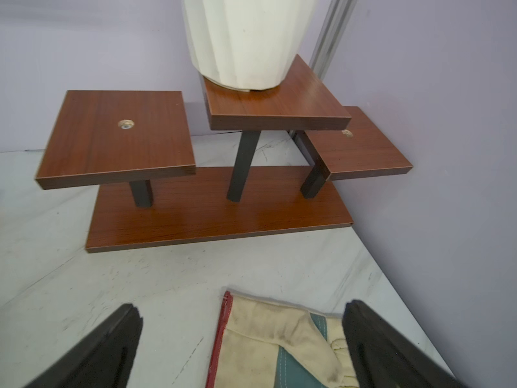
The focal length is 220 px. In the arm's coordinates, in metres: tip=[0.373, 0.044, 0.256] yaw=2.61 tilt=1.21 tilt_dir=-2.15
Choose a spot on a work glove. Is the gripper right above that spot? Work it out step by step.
Work glove: pixel (275, 342)
Spot straight below the gripper: (213, 373)
Offset right in the image: about 0.080 m
Offset up in the image: about 0.033 m
Image right, in the arm's axes = (cos(yaw), sin(yaw)) = (cos(2.61), sin(2.61)) = (-0.862, 0.507)
Image up, in the arm's axes = (-sin(yaw), cos(yaw)) = (-0.507, -0.862)
Move = offset right * image right + offset up * image up = 0.080 * (-0.862, 0.507) + 0.033 * (-0.507, -0.862) = (-0.086, 0.012) m
Goal = tip + move = (0.373, 0.044) + (-0.086, 0.012) = (0.287, 0.056) m
Distance to move = sqrt((-0.086)^2 + 0.012^2) = 0.087 m
Lined up (within 0.02 m)? 0.087 >= 0.02, so no
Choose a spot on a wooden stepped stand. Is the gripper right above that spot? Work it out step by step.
Wooden stepped stand: pixel (218, 214)
Spot straight below the gripper: (213, 373)
Offset right in the image: about -0.012 m (as if seen from straight overhead; perspective puts the point's pixel right of the landing spot)
Offset up in the image: about 0.211 m
Image right, in the arm's axes = (cos(yaw), sin(yaw)) = (cos(2.61), sin(2.61)) = (-0.862, 0.507)
Image up, in the arm's axes = (-sin(yaw), cos(yaw)) = (-0.507, -0.862)
Move = offset right * image right + offset up * image up = -0.012 * (-0.862, 0.507) + 0.211 * (-0.507, -0.862) = (-0.097, -0.188) m
Goal = tip + move = (0.373, 0.044) + (-0.097, -0.188) = (0.276, -0.144) m
Distance to move = sqrt((-0.097)^2 + (-0.188)^2) = 0.212 m
Lined up (within 0.02 m)? 0.212 >= 0.02, so no
